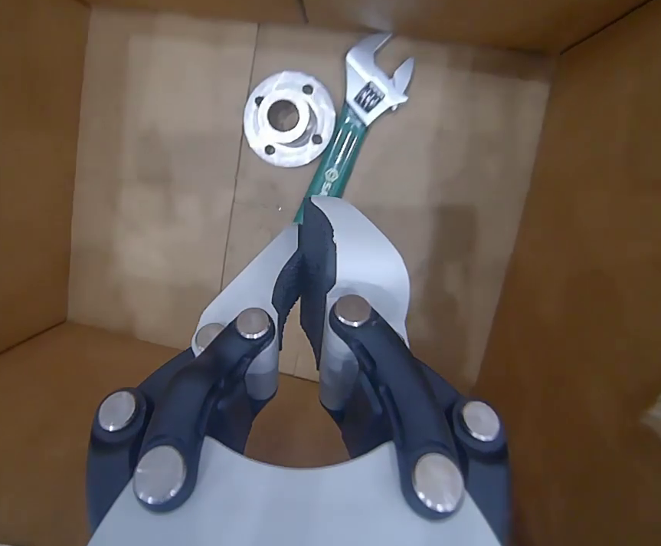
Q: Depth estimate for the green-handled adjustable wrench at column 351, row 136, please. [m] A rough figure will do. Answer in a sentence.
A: Relative to the camera, the green-handled adjustable wrench at column 351, row 136 sits at a depth of 0.20 meters.
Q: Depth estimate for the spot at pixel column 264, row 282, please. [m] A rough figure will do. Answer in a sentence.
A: Relative to the camera, the spot at pixel column 264, row 282 sits at a depth of 0.10 meters.
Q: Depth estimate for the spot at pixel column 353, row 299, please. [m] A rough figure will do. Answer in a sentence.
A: Relative to the camera, the spot at pixel column 353, row 299 sits at a depth of 0.09 meters.
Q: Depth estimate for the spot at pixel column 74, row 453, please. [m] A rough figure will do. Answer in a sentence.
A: Relative to the camera, the spot at pixel column 74, row 453 sits at a depth of 0.17 meters.
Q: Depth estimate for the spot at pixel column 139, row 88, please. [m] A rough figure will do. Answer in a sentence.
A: Relative to the camera, the spot at pixel column 139, row 88 sits at a depth of 0.21 meters.
